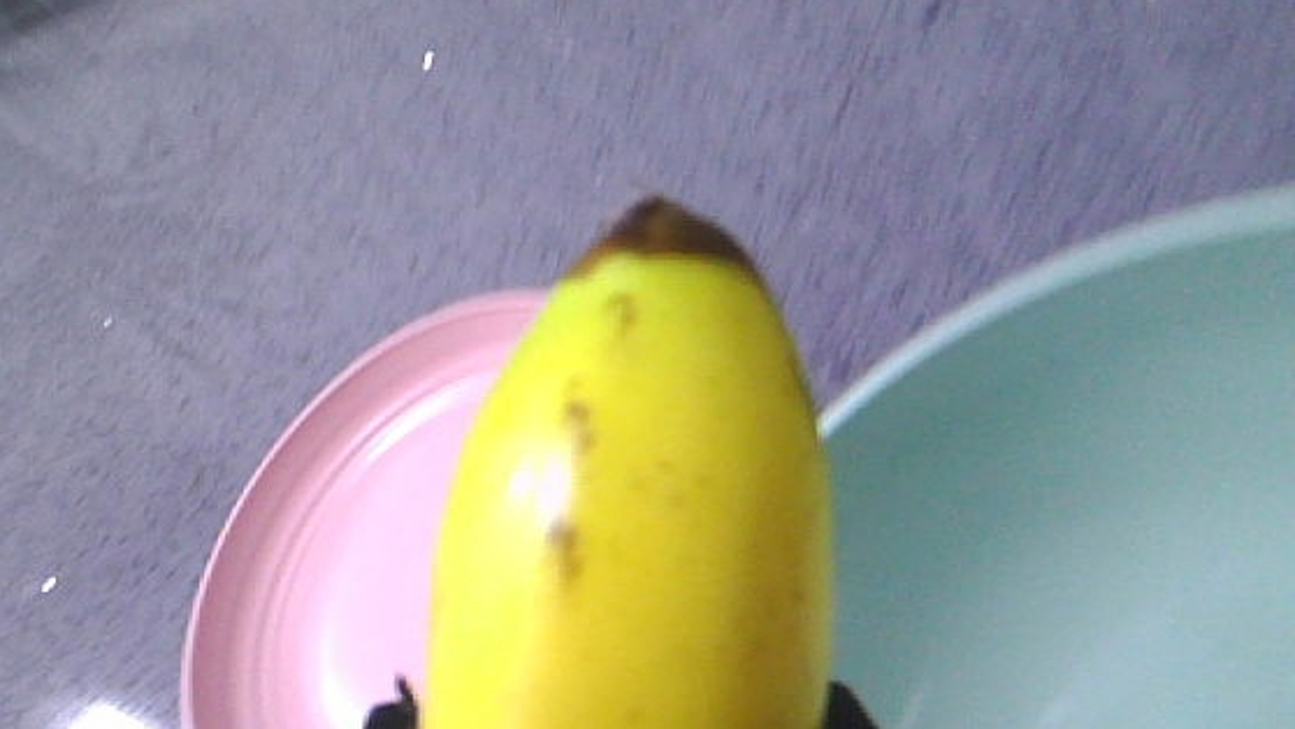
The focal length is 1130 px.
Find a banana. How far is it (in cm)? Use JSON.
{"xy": [632, 618], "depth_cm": 8.2}
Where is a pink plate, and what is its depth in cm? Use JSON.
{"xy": [312, 600], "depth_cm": 41.5}
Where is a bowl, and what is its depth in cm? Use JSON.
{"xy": [1066, 467], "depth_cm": 22.8}
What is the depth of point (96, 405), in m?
0.59
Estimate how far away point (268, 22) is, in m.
0.72
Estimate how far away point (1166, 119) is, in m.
0.33
